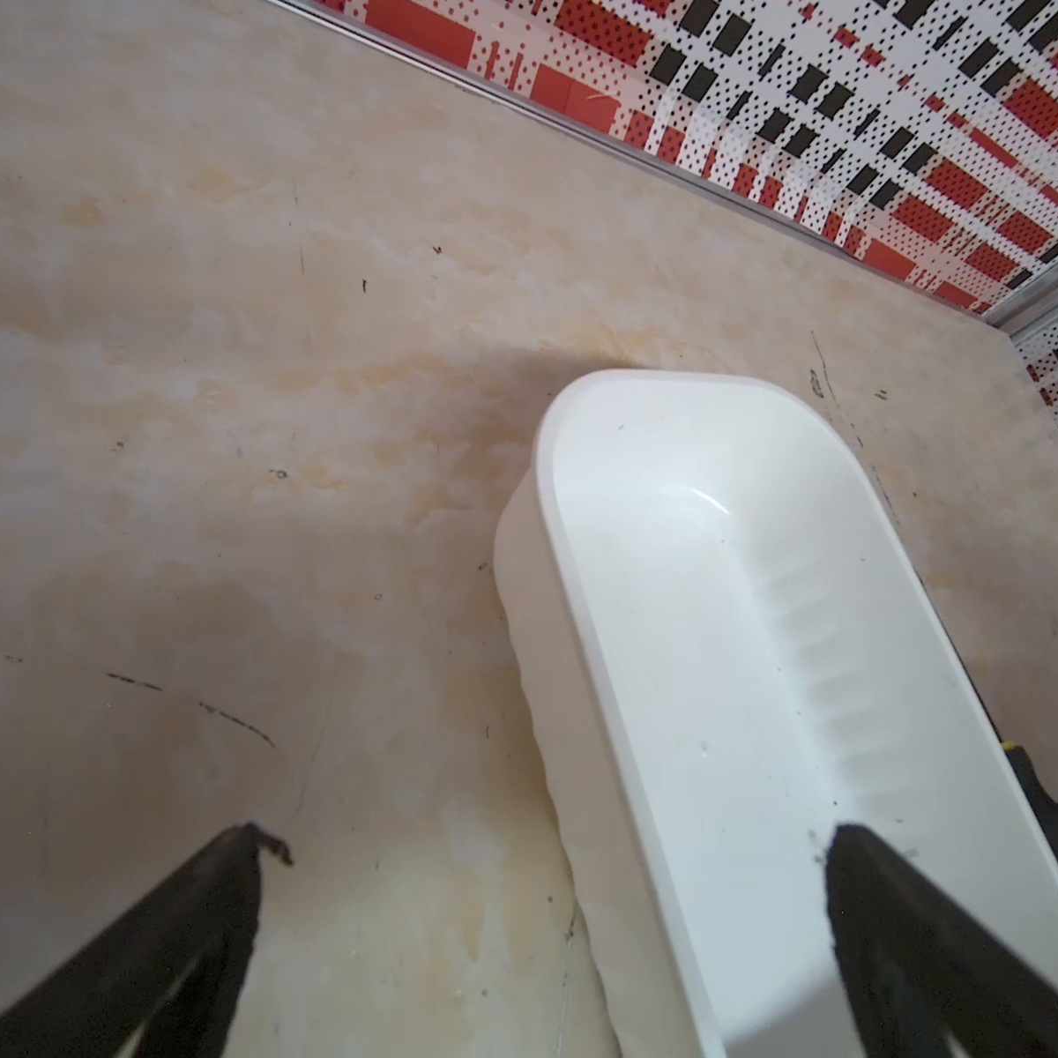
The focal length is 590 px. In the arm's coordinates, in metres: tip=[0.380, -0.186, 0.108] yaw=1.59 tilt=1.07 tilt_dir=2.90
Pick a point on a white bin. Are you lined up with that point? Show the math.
White bin: at (752, 696)
Spot straight below the gripper: (389, 888)
Offset right in the picture ≈ 0.148 m
Offset up in the picture ≈ 0.067 m
Picture right, in the arm's axes = (cos(yaw), sin(yaw)) = (cos(1.59), sin(1.59)) = (-0.019, 1.000)
Picture up, in the arm's axes = (-sin(yaw), cos(yaw)) = (-1.000, -0.019)
Move = offset right × picture right + offset up × picture up = 0.148 × (-0.019, 1.000) + 0.067 × (-1.000, -0.019) = (-0.070, 0.147) m
Target = tip + move = (0.380, -0.186) + (-0.070, 0.147) = (0.310, -0.039) m
Length of the move = √((-0.070)² + 0.147²) = 0.163 m
Lined up (within 0.02 m)? 0.163 ≥ 0.02, so no
